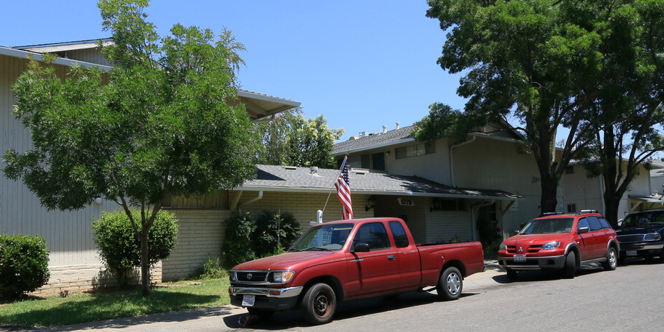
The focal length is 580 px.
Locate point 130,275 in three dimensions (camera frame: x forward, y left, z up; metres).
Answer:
(15.31, 5.32, -2.88)

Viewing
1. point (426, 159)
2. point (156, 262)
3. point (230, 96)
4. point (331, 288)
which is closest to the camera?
point (331, 288)

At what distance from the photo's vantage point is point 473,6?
21214 mm

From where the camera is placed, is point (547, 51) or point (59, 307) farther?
point (547, 51)

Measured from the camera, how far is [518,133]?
24.6m

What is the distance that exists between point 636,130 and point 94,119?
25884 millimetres

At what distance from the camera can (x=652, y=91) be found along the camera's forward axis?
950 inches

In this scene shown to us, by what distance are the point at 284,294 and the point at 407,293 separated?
4929 mm

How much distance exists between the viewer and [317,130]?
37.8 m

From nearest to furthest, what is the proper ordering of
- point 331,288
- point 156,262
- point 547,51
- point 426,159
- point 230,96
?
point 331,288
point 230,96
point 156,262
point 547,51
point 426,159

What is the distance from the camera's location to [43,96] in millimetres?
10274

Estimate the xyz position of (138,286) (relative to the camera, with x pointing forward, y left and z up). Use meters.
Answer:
(15.22, 5.08, -3.16)

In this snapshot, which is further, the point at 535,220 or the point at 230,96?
the point at 535,220

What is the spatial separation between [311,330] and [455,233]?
17300 millimetres

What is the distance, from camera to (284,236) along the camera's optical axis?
1811cm

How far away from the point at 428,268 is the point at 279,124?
25.4 m

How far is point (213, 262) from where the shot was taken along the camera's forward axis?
17.1 metres

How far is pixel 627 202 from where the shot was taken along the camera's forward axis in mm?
38795

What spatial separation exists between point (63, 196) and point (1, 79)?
590cm

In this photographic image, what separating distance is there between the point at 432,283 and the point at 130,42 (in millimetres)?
7684

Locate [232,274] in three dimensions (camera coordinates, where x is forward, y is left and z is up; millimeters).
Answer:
(10128, 1743, -1883)

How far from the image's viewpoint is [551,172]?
2349 centimetres
